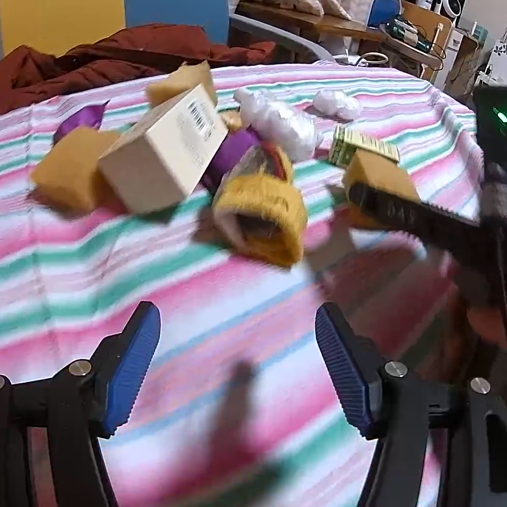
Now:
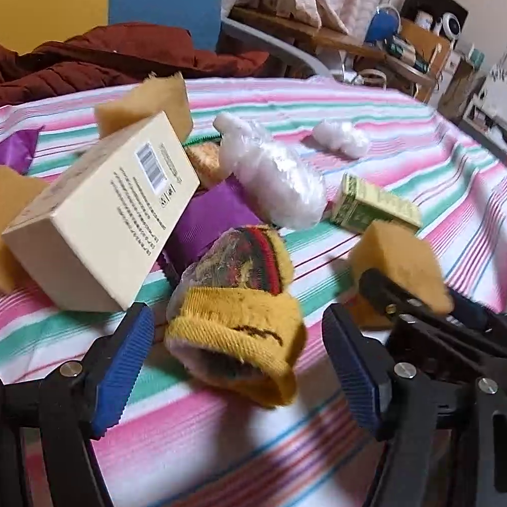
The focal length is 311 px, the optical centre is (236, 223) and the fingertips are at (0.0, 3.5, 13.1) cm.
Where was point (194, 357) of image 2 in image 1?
[232, 223]
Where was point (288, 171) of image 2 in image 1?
[288, 118]
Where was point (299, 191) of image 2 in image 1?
[297, 130]
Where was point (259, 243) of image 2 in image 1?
[269, 151]
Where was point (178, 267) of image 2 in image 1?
[216, 181]
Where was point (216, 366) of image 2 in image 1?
[246, 232]
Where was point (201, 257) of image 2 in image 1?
[233, 167]
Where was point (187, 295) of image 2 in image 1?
[226, 184]
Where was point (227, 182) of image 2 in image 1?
[247, 130]
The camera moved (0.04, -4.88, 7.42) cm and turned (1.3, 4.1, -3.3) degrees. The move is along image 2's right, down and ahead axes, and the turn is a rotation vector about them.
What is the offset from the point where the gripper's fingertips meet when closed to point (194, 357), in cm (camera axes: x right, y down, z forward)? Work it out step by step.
Match in image 1: (232, 223)
Lens distortion: too large to triangulate
Estimated depth ≈ 11.4 cm
Right of the camera ≈ -1.7 cm
Down from the camera ≈ 5.3 cm
From the fingertips = (right, down, depth) − fingertips = (-1.7, 5.3, 11.4) − (0.0, 3.5, 13.1) = (-1.7, 1.8, -1.7) cm
If I closed now, would that point be between the fingertips? maybe
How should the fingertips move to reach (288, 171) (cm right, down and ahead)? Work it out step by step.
Match in image 1: (288, 118)
Lens distortion: too large to triangulate
Estimated depth ≈ 17.1 cm
Right of the camera = (x − centre x) × depth ÷ focal length = (288 − 236) × 17.1 ÷ 311 = 2.9 cm
Down from the camera = (y − centre y) × depth ÷ focal length = (171 − 223) × 17.1 ÷ 311 = -2.9 cm
From the fingertips = (right, down, depth) − fingertips = (2.9, -2.9, 17.1) − (0.0, 3.5, 13.1) = (2.9, -6.4, 4.0) cm
If I closed now, would that point be between the fingertips? no
